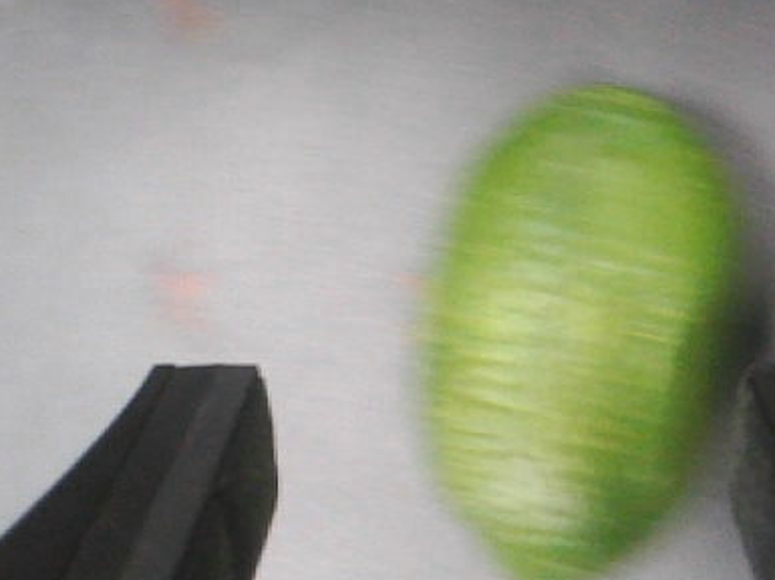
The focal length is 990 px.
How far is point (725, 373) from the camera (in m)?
0.184
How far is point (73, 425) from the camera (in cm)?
21.2
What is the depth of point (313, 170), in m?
0.204
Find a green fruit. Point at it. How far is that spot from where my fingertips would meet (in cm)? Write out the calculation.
Where the fingertips would meet: at (497, 418), depth ≈ 12.0 cm
Green fruit: at (584, 286), depth ≈ 14.5 cm
Forward = object depth − fingertip depth = 14.5 − 12.0 = 2.5 cm
Right of the fingertips ≈ 1.3 cm
Down from the fingertips ≈ -1.3 cm
Distance = √(forward² + right² + down²) = √(2.5² + 1.3² + (-1.3)²) = 3.1 cm
